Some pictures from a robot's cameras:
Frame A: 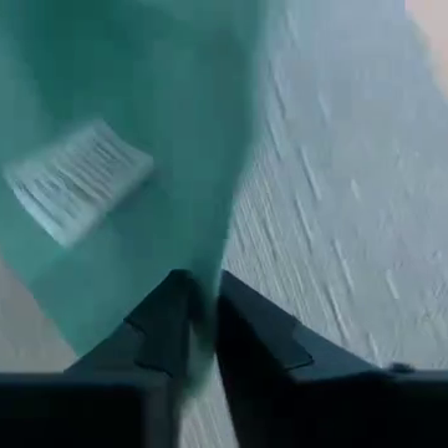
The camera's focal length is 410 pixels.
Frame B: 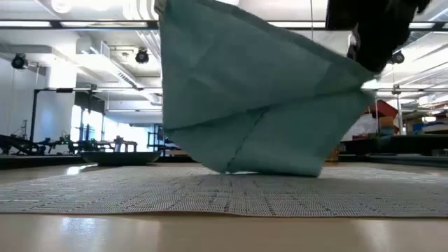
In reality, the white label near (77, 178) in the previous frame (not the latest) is 0.069 m wide.
